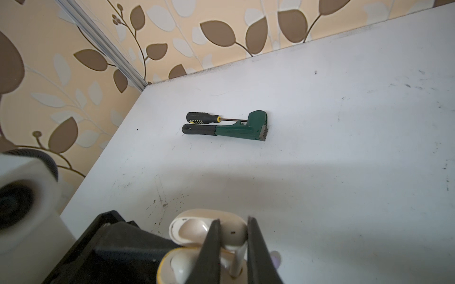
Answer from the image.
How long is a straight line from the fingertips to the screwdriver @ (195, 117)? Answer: about 33.7cm
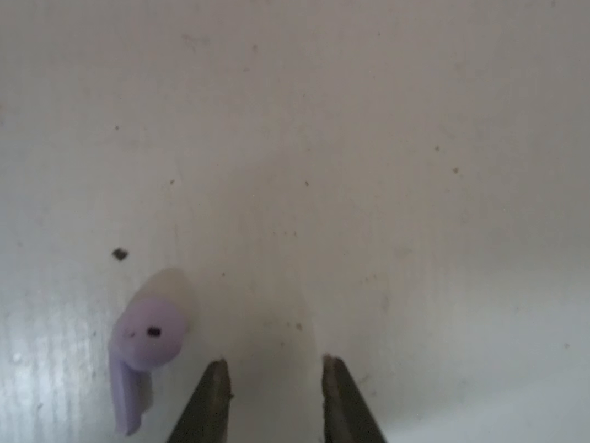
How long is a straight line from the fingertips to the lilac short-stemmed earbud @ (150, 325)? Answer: about 3.5cm
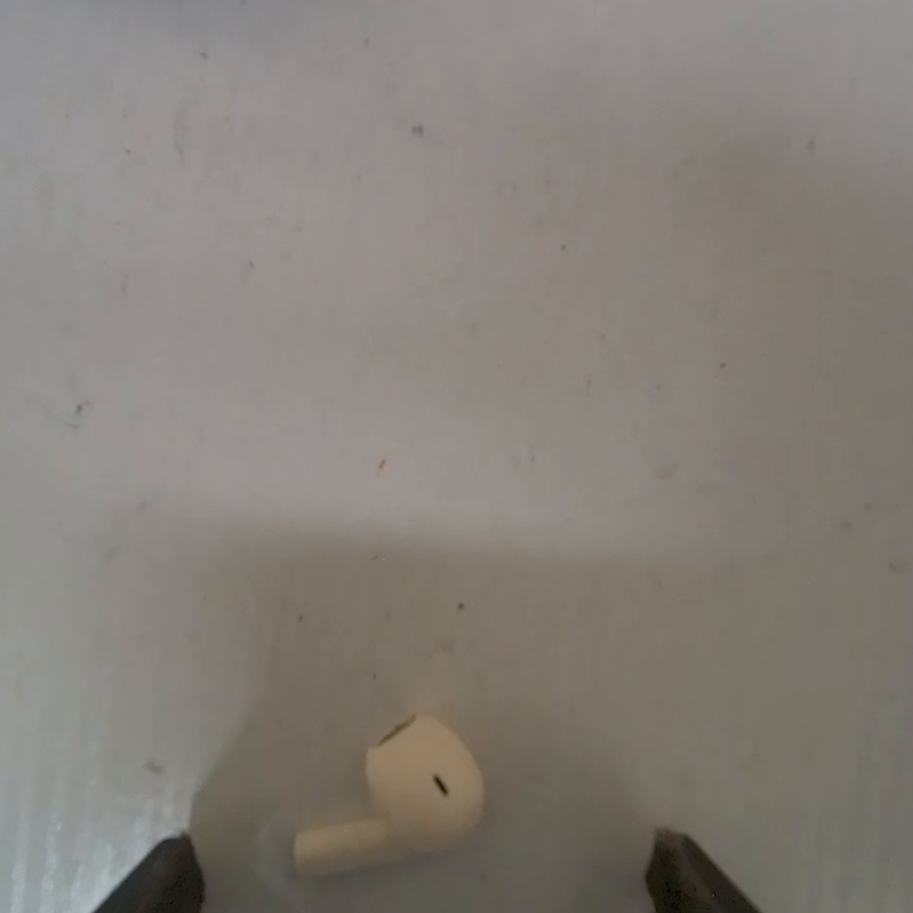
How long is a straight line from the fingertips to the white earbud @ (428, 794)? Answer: about 1.1cm
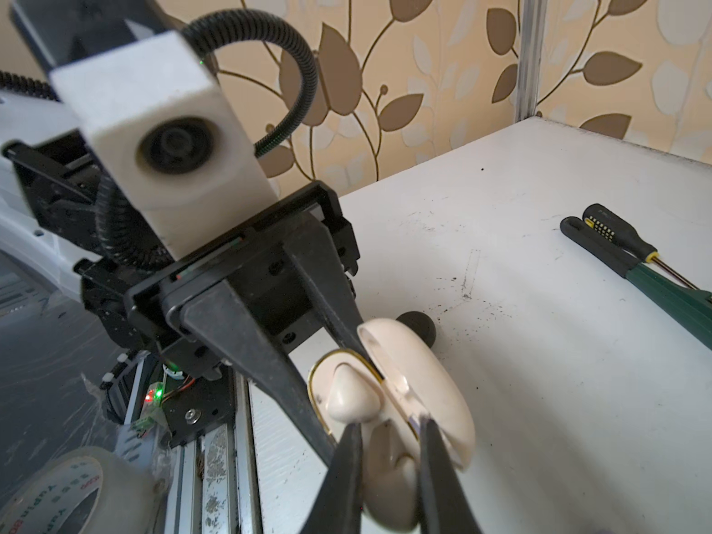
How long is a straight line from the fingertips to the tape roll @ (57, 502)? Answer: about 35.4cm
